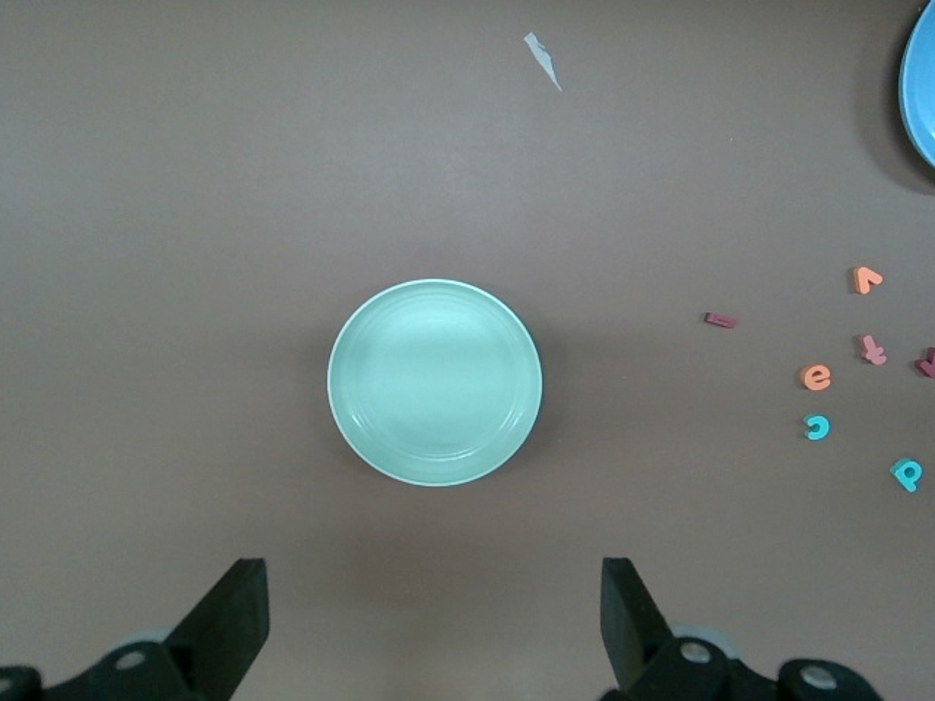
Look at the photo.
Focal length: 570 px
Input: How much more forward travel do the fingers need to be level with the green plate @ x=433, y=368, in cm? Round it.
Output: 37
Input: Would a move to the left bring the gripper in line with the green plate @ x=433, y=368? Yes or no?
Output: Yes.
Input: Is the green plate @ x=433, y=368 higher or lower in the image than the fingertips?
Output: Higher.
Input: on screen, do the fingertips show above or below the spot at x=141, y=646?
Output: Above.
